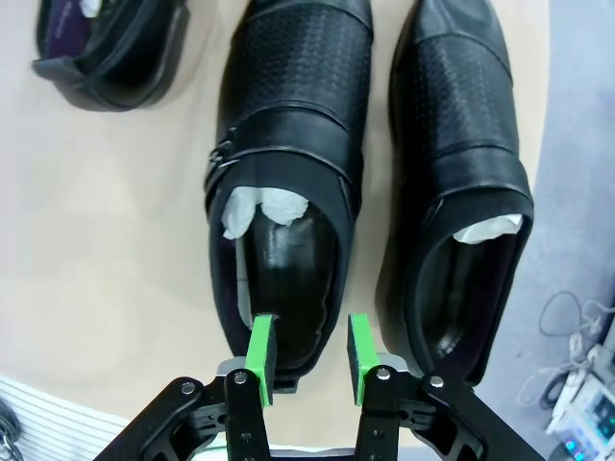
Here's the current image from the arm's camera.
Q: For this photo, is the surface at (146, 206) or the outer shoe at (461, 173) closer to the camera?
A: Should be the outer shoe at (461, 173).
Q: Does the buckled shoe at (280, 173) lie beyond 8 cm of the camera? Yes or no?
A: Yes
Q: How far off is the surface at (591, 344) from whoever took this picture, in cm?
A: I'd estimate 139.4 cm.
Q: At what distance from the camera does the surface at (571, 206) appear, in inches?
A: Depth: 46.0 in.
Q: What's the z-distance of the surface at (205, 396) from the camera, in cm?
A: Roughly 9.5 cm from the viewpoint.
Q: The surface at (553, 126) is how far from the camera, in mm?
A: About 1075 mm.
